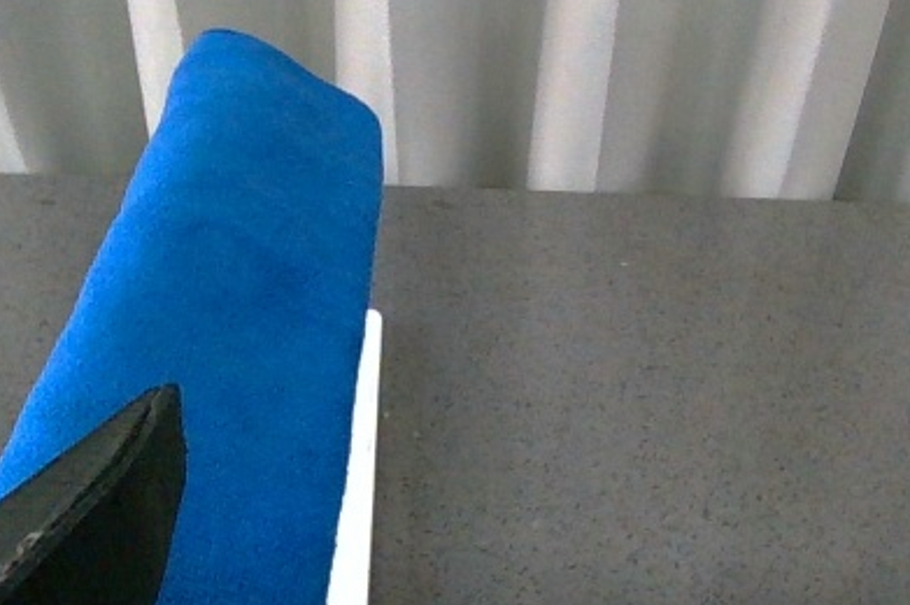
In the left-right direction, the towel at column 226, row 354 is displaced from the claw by 8.3 cm left.
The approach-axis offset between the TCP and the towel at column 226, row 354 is 14.9 cm.
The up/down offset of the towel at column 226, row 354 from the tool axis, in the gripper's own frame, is 10.5 cm down.
